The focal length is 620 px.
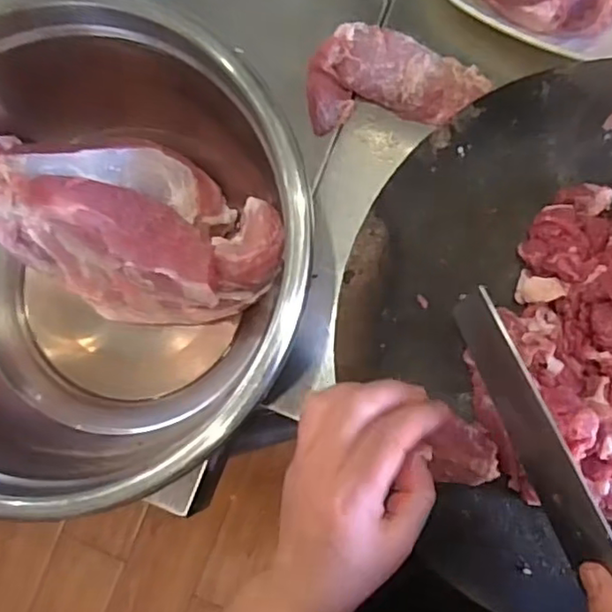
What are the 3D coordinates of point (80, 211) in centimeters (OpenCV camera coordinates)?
(-13.0, -5.4, 38.1)

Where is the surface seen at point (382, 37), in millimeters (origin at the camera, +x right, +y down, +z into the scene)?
(55, -183, 435)

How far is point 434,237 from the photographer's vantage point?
38.1 cm

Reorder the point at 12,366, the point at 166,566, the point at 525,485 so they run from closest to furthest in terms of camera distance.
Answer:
the point at 525,485, the point at 12,366, the point at 166,566

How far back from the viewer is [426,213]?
38.4cm

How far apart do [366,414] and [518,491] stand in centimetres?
11.6

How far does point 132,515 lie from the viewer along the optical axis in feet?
3.85

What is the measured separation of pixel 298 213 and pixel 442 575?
22.7 cm

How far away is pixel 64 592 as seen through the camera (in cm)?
118.8

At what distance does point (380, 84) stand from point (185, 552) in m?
0.99

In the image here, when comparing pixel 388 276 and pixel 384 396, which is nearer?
pixel 384 396

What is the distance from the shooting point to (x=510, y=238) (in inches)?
14.63

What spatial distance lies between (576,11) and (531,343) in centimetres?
22.0

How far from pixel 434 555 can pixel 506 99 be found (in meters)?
0.28

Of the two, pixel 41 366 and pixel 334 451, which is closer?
pixel 334 451

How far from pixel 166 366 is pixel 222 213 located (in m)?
0.12

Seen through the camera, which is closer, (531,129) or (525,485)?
(525,485)

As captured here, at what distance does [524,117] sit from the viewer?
381mm

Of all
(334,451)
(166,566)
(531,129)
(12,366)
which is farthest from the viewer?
(166,566)

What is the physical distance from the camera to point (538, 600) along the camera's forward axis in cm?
34.0

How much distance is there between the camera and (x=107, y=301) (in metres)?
0.43

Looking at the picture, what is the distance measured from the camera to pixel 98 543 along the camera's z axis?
118.7 cm

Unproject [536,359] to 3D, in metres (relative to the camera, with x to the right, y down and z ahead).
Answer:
(0.132, 0.031, 0.340)
